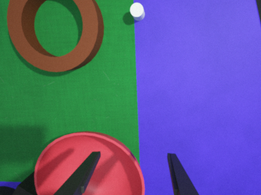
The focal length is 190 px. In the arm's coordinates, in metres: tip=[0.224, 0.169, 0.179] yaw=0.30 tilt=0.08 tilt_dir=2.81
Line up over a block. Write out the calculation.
Block: pixel (25, 193)
Spot straight below the gripper: (144, 117)
Gap right in the image ≈ -0.157 m
Gap up in the image ≈ -0.103 m
Image right, in the arm's axes = (cos(yaw), sin(yaw)) = (cos(0.30), sin(0.30)) = (0.955, 0.296)
Image up, in the arm's axes = (-sin(yaw), cos(yaw)) = (-0.296, 0.955)
Move = gap right * image right + gap up * image up = -0.157 * (0.955, 0.296) + (-0.103) * (-0.296, 0.955) = (-0.119, -0.145) m
Goal = tip + move = (0.224, 0.169) + (-0.119, -0.145) = (0.105, 0.024) m
Length of the move = sqrt((-0.119)^2 + (-0.145)^2) = 0.188 m
Lined up before moving (within 0.02 m)? 0.188 >= 0.02, so no
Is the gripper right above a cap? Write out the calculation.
Cap: pixel (137, 11)
Spot straight below the gripper: (144, 117)
Gap right in the image ≈ -0.007 m
Gap up in the image ≈ 0.130 m
Image right, in the arm's axes = (cos(yaw), sin(yaw)) = (cos(0.30), sin(0.30)) = (0.955, 0.296)
Image up, in the arm's axes = (-sin(yaw), cos(yaw)) = (-0.296, 0.955)
Move = gap right * image right + gap up * image up = -0.007 * (0.955, 0.296) + 0.130 * (-0.296, 0.955) = (-0.045, 0.122) m
Goal = tip + move = (0.224, 0.169) + (-0.045, 0.122) = (0.179, 0.291) m
Length of the move = sqrt((-0.045)^2 + 0.122^2) = 0.130 m
Lined up (within 0.02 m)? 0.130 >= 0.02, so no
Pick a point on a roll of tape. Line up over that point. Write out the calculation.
Roll of tape: pixel (30, 43)
Spot straight below the gripper: (144, 117)
Gap right in the image ≈ -0.140 m
Gap up in the image ≈ 0.096 m
Image right, in the arm's axes = (cos(yaw), sin(yaw)) = (cos(0.30), sin(0.30)) = (0.955, 0.296)
Image up, in the arm's axes = (-sin(yaw), cos(yaw)) = (-0.296, 0.955)
Move = gap right * image right + gap up * image up = -0.140 * (0.955, 0.296) + 0.096 * (-0.296, 0.955) = (-0.162, 0.050) m
Goal = tip + move = (0.224, 0.169) + (-0.162, 0.050) = (0.062, 0.219) m
Length of the move = sqrt((-0.162)^2 + 0.050^2) = 0.170 m
Lined up before moving (within 0.02 m)? 0.170 >= 0.02, so no
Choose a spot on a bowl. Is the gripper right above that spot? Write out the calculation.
Bowl: pixel (106, 177)
Spot straight below the gripper: (144, 117)
Gap right in the image ≈ -0.055 m
Gap up in the image ≈ -0.095 m
Image right, in the arm's axes = (cos(yaw), sin(yaw)) = (cos(0.30), sin(0.30)) = (0.955, 0.296)
Image up, in the arm's axes = (-sin(yaw), cos(yaw)) = (-0.296, 0.955)
Move = gap right * image right + gap up * image up = -0.055 * (0.955, 0.296) + (-0.095) * (-0.296, 0.955) = (-0.024, -0.107) m
Goal = tip + move = (0.224, 0.169) + (-0.024, -0.107) = (0.200, 0.062) m
Length of the move = sqrt((-0.024)^2 + (-0.107)^2) = 0.110 m
Lined up (within 0.02 m)? 0.110 >= 0.02, so no
